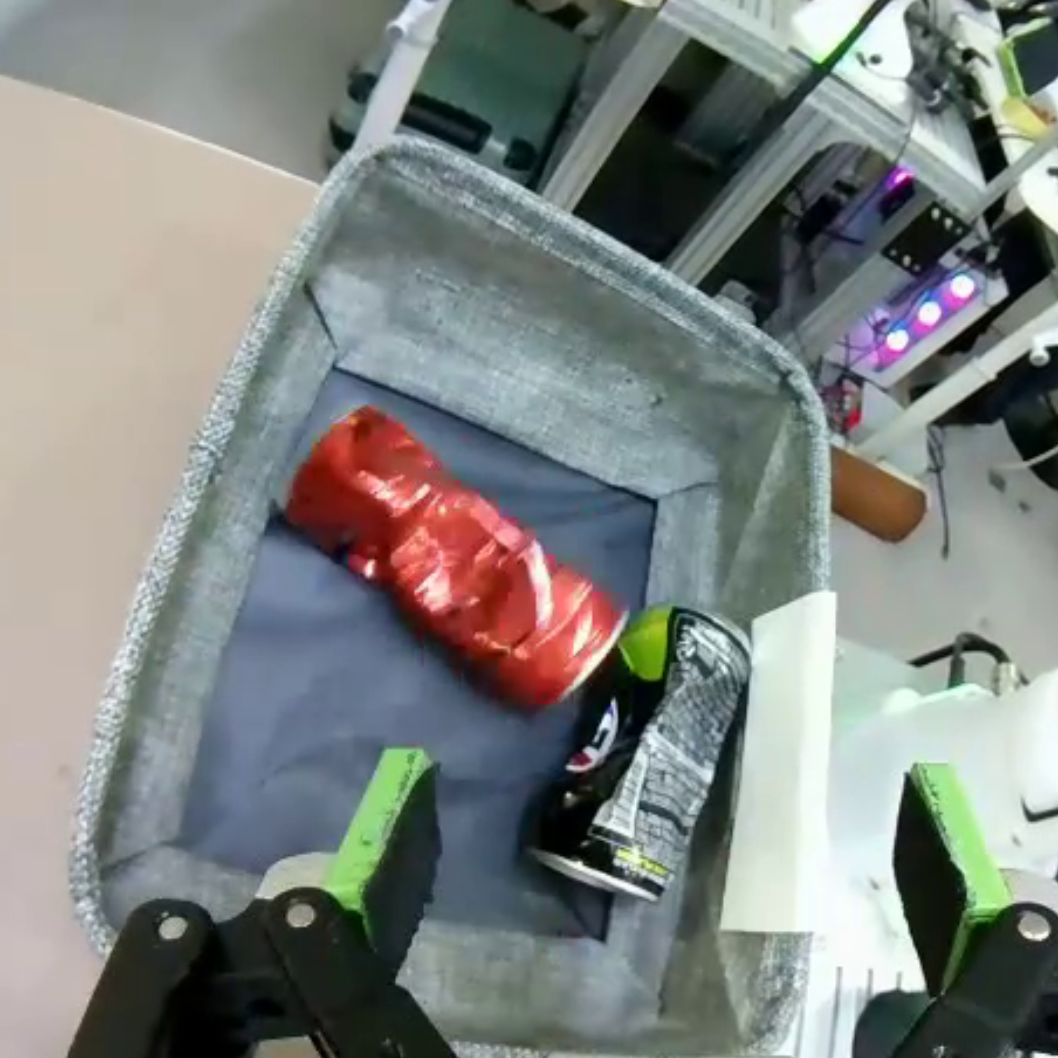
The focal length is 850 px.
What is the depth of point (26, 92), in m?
0.315
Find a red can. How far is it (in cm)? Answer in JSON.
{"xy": [373, 497], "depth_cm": 28.2}
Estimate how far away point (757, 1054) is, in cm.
23.7
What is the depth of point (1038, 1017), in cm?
8.6
